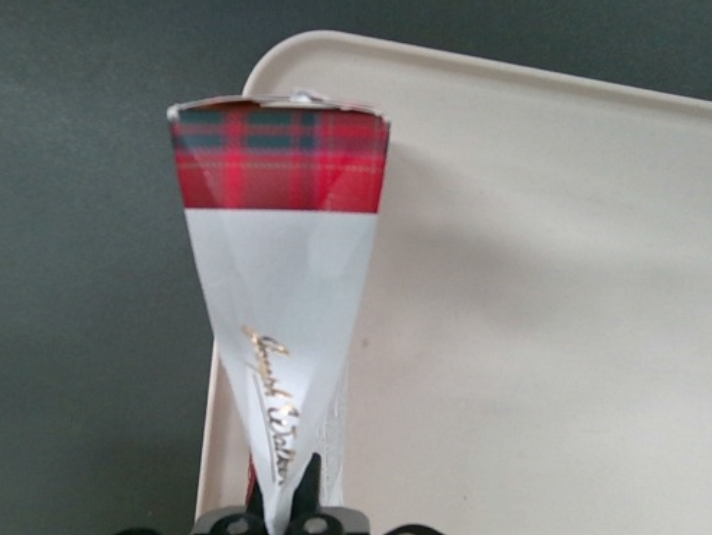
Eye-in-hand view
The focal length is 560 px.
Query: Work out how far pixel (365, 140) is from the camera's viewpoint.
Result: Looks like 12.1 centimetres.
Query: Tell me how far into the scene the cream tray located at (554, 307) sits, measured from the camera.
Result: 27.1 centimetres.
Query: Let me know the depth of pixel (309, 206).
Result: Pixel (309, 206) sits about 12.0 centimetres away.
